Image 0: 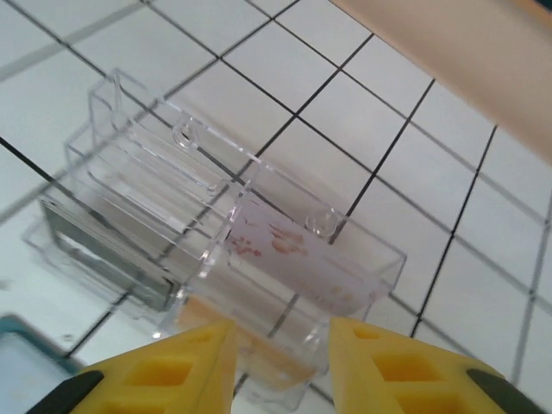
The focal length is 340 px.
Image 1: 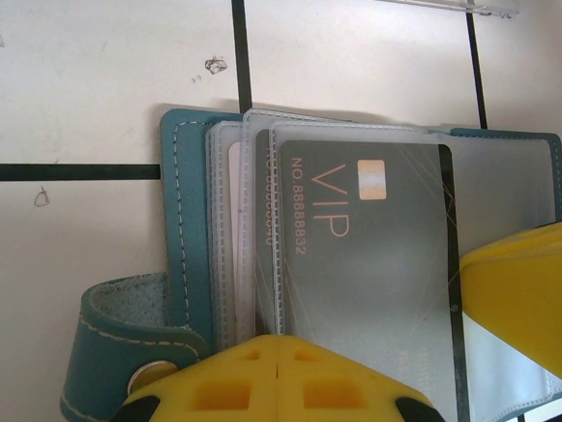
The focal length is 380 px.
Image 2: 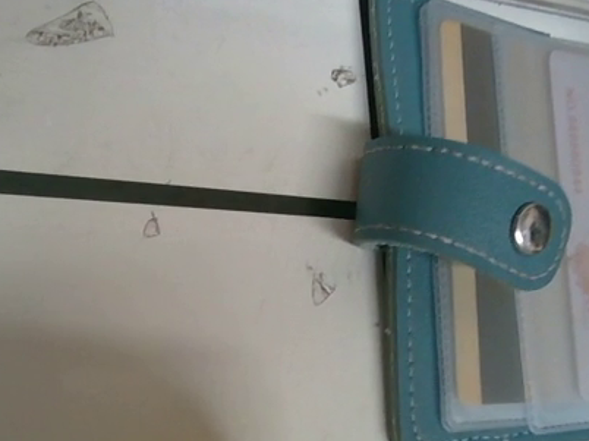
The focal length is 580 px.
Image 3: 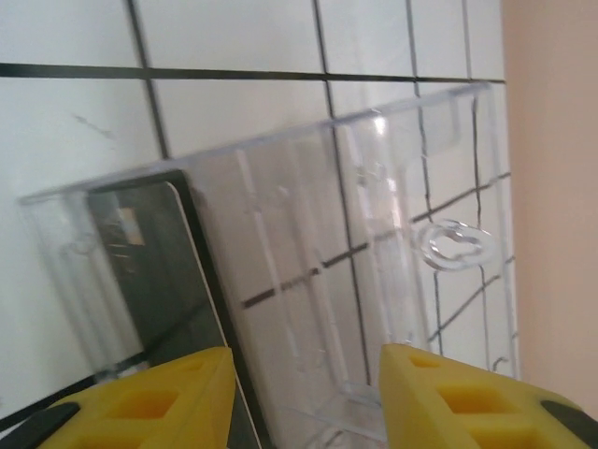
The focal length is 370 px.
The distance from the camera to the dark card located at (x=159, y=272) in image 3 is 4.1 inches.
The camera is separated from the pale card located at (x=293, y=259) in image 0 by 7.7 inches.
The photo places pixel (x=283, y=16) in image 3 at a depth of 6.9 inches.
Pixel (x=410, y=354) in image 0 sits 2.7 inches from the camera.
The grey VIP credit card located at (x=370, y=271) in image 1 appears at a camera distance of 4.1 inches.
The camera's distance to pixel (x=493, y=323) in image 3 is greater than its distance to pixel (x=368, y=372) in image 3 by 6.3 inches.
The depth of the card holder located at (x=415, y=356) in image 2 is 4.6 inches.
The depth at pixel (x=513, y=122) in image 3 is 16.2 inches.
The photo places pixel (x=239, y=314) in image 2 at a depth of 4.1 inches.
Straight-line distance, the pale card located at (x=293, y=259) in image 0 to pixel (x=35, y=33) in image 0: 12.2 inches.
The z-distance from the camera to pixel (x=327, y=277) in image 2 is 4.5 inches.
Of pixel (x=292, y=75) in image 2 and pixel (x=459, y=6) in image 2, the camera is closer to pixel (x=292, y=75) in image 2.
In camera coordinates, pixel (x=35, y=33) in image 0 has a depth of 11.9 inches.
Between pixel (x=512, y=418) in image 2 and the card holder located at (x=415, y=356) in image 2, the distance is 1.1 inches.
